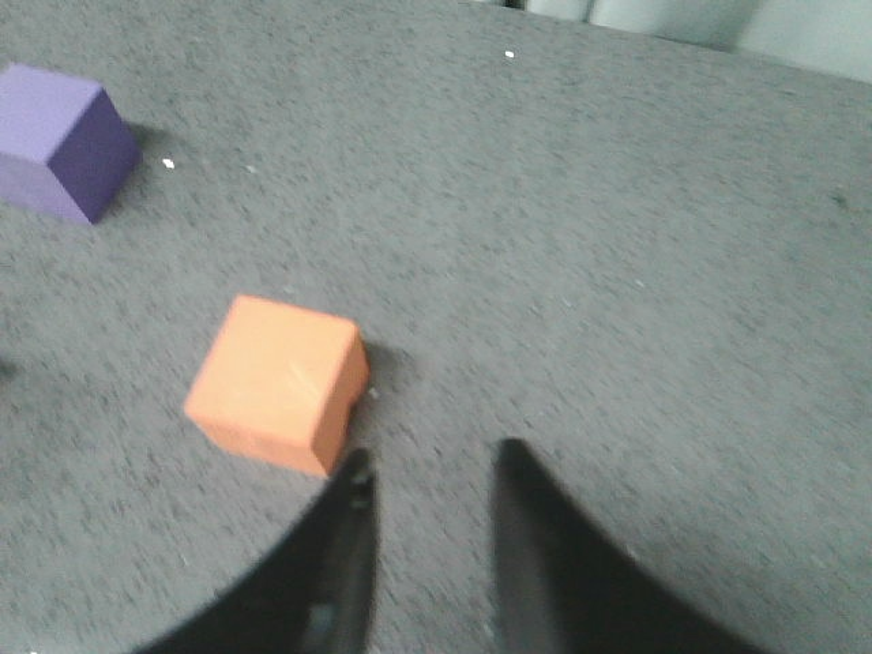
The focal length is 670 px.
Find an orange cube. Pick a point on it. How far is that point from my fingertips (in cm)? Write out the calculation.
Where the fingertips would meet: at (448, 495), depth ≈ 11.7 cm
Orange cube: at (282, 375), depth ≈ 29.6 cm
Ahead = object depth − fingertip depth = 29.6 − 11.7 = 17.9 cm
Right of the fingertips ≈ -6.9 cm
Down from the fingertips ≈ -0.4 cm
Straight-line distance = √(ahead² + right² + down²) = √(17.9² + (-6.9)² + (-0.4)²) = 19.2 cm
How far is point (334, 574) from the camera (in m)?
0.075
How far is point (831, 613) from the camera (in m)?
0.309
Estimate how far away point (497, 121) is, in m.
0.449
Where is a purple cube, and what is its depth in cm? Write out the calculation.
Location: (68, 149)
Edges: (48, 212), (79, 78)
Span in pixels = √((79 − 48)² + (212 − 78)²) = 138 px
Physical span ≈ 8.0 cm
Depth = focal length × physical span ÷ span in pixels = 670 × 8.0 ÷ 138 = 38.8 cm
